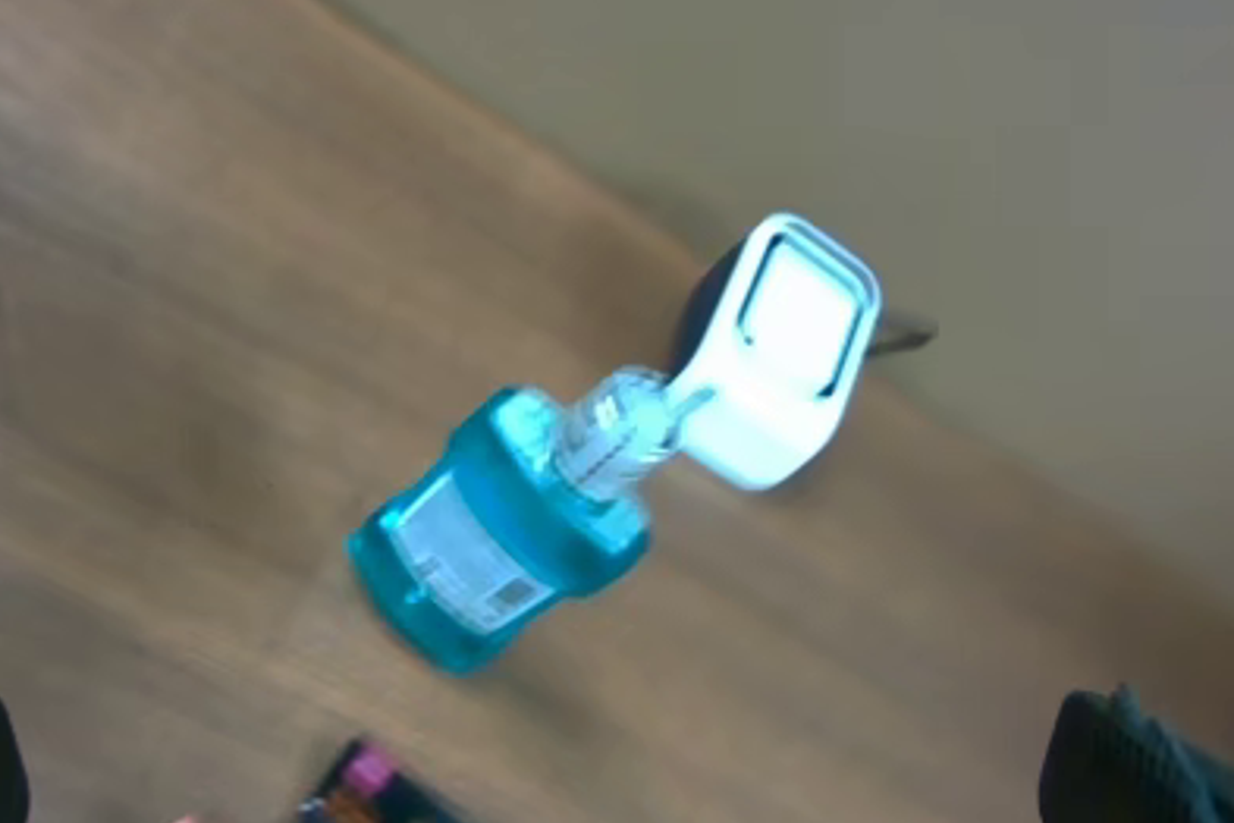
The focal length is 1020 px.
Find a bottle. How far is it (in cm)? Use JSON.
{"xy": [513, 532], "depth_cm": 35.5}
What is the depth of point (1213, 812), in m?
0.072
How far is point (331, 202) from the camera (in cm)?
53.1
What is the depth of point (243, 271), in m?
0.480
